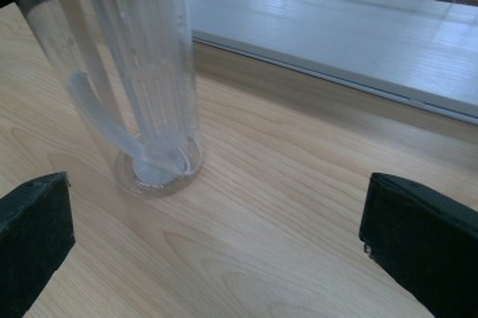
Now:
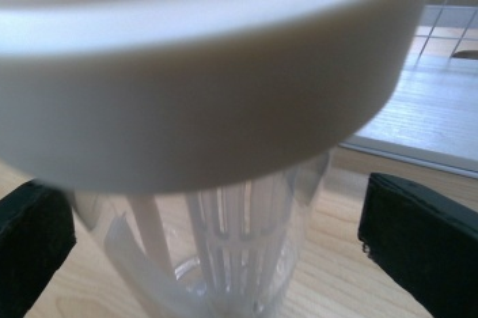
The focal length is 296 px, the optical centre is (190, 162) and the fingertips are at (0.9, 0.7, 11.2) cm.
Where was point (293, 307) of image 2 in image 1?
[210, 170]
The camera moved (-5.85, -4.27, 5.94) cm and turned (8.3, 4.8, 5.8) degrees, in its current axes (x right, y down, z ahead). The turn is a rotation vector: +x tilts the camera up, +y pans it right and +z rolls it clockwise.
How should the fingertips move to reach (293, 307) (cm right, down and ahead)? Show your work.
In image 1: (210, 170)
Lens distortion: small
With the camera's turn undone = (210, 170) rotated by (-8.3, -4.8, -5.8) degrees = (188, 212)
Parallax in x = 188 - 293 = -105 px
Pixels from centre = 188 - 190 = -2 px
Depth = (focal length * move right - pixels from centre * move ahead) / parallax = (296 * (-5.85) - (-2) * 5.94) / (-105) = (-1731.6 - (-11.88)) / (-105) = -1719.72 / (-105) = 16.4 cm
Right of the camera = (x - centre x) * depth / focal length = (293 - 190) * 16.4 / 296 = 5.7 cm
Down from the camera = (y - centre y) * depth / focal length = (307 - 162) * 16.4 / 296 = 8.0 cm
Offset = (right, down, depth) - fingertips = (5.7, 8.0, 16.4) - (0.9, 0.7, 11.2) = (4.8, 7.3, 5.2) cm
If I closed now, would that point be between the fingertips? no
